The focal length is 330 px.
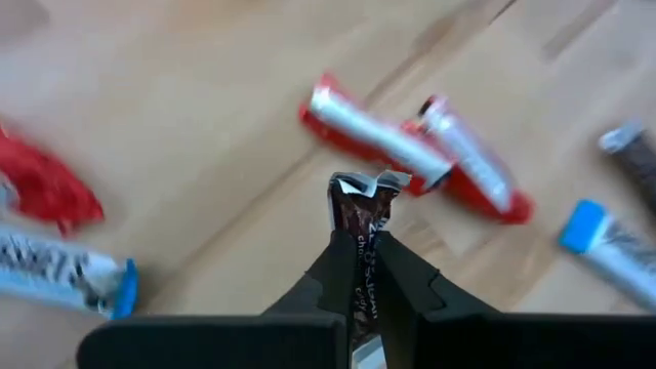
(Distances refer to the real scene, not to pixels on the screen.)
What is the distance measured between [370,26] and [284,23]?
49mm

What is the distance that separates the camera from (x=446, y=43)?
0.196m

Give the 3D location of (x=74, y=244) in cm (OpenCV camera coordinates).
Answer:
(-12.6, 2.8, 16.1)

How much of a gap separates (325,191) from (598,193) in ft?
0.551

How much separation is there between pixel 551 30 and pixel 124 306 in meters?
0.287

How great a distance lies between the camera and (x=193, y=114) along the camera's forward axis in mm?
174

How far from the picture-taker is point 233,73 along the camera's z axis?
0.586 ft

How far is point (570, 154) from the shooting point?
0.660ft

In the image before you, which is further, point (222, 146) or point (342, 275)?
point (222, 146)

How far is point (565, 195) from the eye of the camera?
0.650ft

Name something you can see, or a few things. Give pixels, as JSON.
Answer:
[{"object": "dark brown candy", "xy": [359, 219]}]

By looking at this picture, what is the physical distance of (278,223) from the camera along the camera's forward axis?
0.175 m

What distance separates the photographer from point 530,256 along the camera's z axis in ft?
0.630

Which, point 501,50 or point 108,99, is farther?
point 501,50

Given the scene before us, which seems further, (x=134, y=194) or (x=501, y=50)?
(x=501, y=50)

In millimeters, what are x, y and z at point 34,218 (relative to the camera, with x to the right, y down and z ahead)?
(-141, 15, 156)

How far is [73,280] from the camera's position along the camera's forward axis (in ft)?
0.500

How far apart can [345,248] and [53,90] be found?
0.176m
